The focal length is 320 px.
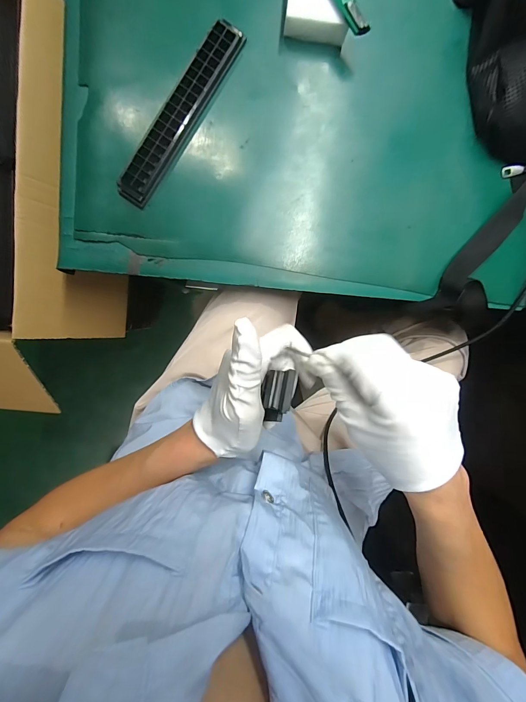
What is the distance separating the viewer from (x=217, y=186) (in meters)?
0.412

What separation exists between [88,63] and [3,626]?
0.543 m

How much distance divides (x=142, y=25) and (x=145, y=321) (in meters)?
0.821

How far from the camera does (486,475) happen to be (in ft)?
2.130

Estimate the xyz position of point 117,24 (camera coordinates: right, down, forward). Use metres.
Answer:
(-0.177, -0.396, 0.392)

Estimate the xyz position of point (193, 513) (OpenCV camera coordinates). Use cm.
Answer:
(-4.8, 11.3, 22.5)

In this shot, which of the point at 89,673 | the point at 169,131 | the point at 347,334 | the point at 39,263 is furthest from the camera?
the point at 347,334

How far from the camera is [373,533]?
47.0cm

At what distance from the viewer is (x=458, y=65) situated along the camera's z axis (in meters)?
0.407

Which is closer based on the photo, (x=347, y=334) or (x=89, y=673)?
(x=89, y=673)

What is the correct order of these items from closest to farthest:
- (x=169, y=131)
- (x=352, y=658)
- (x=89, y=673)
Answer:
(x=89, y=673) < (x=352, y=658) < (x=169, y=131)

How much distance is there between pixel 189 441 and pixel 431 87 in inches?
20.12

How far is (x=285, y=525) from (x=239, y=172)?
40.3 cm

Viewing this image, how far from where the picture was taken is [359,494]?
444 millimetres

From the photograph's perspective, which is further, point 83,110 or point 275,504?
point 83,110

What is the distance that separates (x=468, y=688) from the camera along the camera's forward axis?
0.224 metres

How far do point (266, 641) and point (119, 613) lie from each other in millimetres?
77

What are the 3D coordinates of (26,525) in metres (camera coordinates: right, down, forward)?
(-0.212, 0.156, 0.289)

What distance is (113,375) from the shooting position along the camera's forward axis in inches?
42.92

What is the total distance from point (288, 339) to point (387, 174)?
343 mm

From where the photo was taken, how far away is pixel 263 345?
0.249 m

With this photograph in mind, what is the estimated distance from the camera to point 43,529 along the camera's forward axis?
0.281 meters

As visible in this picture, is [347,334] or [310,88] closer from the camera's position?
[310,88]
